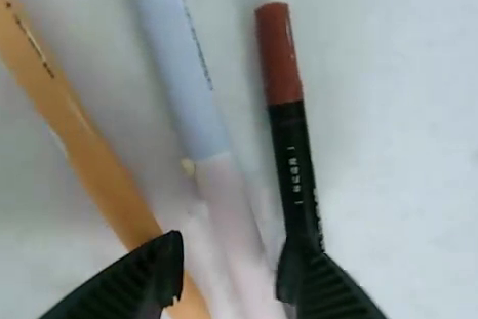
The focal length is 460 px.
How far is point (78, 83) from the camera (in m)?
0.12
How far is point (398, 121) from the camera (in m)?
0.15
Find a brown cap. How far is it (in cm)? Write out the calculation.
Position in the image: (283, 88)
Endpoints: (270, 3), (285, 102)
Size in pixels = sqrt((285 - 270)^2 + (102 - 3)^2) = 100 px
Physical size ≈ 2.6 cm
Distance = focal length * physical size / size in pixels = 460 * 2.6 / 100 = 12.0 cm
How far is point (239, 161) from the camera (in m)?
0.14
